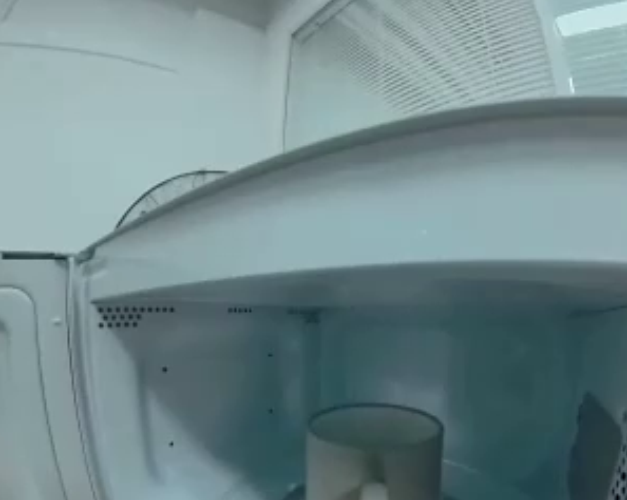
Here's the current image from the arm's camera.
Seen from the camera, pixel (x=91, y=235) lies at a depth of one hundred twenty centimetres.
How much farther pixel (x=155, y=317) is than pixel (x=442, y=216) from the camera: sixteen centimetres.
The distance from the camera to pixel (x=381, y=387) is thirty-three centimetres.
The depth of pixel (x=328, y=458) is thirteen centimetres.
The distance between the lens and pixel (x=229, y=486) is twenty-four centimetres.
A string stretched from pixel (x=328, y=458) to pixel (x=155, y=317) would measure sixteen centimetres.
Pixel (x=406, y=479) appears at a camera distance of twelve centimetres.
